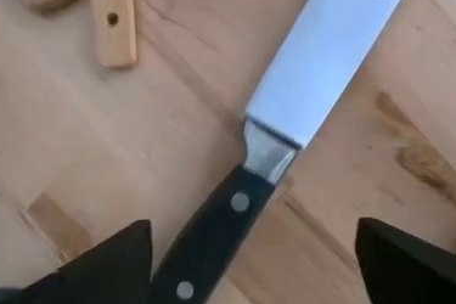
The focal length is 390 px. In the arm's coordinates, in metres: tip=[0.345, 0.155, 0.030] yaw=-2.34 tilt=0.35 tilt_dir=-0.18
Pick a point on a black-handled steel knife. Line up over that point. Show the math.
Black-handled steel knife: at (206, 249)
Going straight down, the gripper lands at: (271, 208)
Offset right in the picture ≈ -0.021 m
Offset up in the picture ≈ -0.012 m
Picture right, in the arm's axes = (cos(yaw), sin(yaw)) = (cos(-2.34), sin(-2.34)) = (-0.696, -0.718)
Picture up, in the arm's axes = (-sin(yaw), cos(yaw)) = (0.718, -0.696)
Move = offset right · picture right + offset up · picture up = -0.021 · (-0.696, -0.718) + (-0.012) · (0.718, -0.696) = (0.006, 0.023) m
New position = tip + move = (0.345, 0.155) + (0.006, 0.023) = (0.351, 0.178) m
Distance to move = √(0.006² + 0.023²) = 0.024 m
Lined up before moving (within 0.02 m)? 0.024 ≥ 0.02, so no
